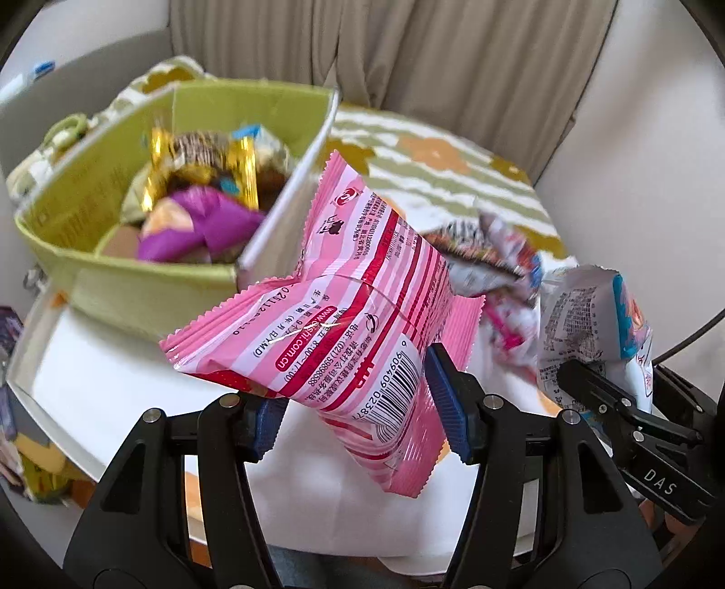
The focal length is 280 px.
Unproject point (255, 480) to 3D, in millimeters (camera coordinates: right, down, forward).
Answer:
(-74, 143, 147)

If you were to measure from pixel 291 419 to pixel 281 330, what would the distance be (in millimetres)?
153

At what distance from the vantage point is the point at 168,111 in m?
0.27

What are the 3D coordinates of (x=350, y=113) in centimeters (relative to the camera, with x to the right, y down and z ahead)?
(-4.6, -67.7, 100.7)

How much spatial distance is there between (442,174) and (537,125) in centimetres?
72.7

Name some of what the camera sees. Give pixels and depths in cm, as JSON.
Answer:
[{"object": "green box", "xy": [135, 281], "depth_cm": 11.3}, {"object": "pink snack bag", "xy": [344, 317], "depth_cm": 7.4}]

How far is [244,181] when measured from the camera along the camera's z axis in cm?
22.3

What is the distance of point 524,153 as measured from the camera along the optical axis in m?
1.15

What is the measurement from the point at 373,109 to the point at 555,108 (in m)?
0.89

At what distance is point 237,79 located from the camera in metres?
1.11

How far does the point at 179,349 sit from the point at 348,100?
1392 mm

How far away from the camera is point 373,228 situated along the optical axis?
9.1 centimetres

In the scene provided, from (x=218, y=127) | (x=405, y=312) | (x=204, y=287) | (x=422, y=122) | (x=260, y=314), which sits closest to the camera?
(x=260, y=314)

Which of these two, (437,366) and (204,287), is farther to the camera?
(204,287)

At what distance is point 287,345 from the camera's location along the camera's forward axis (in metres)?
0.07

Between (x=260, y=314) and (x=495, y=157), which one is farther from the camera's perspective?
(x=495, y=157)

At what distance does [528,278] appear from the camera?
0.797 feet

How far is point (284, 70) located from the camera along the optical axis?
109.4cm
